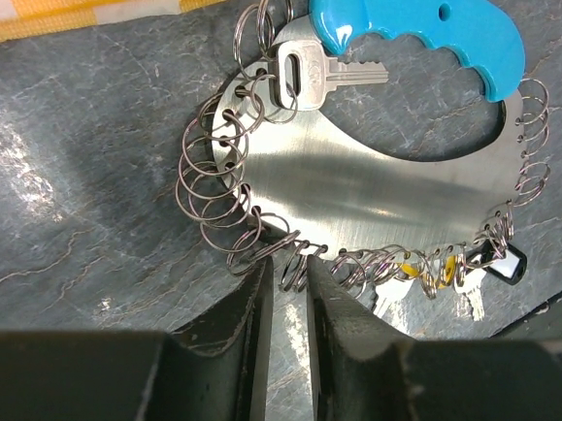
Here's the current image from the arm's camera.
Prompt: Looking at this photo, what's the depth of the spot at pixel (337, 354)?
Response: roughly 7 cm

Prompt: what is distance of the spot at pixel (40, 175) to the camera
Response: roughly 12 cm

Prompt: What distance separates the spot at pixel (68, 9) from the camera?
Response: roughly 10 cm

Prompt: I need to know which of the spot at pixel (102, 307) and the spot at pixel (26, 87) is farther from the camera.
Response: the spot at pixel (102, 307)

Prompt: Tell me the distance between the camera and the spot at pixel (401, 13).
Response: roughly 15 cm

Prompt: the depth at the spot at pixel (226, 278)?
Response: roughly 16 cm

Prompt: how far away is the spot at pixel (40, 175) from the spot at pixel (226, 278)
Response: roughly 7 cm

